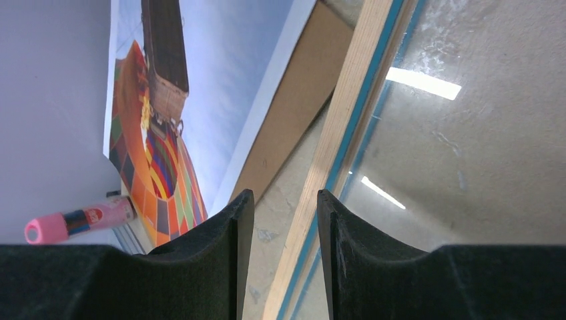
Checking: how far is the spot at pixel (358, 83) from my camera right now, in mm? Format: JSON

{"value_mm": 153}

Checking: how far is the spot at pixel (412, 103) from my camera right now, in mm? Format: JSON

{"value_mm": 145}

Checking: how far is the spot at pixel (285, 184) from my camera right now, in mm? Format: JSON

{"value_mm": 218}

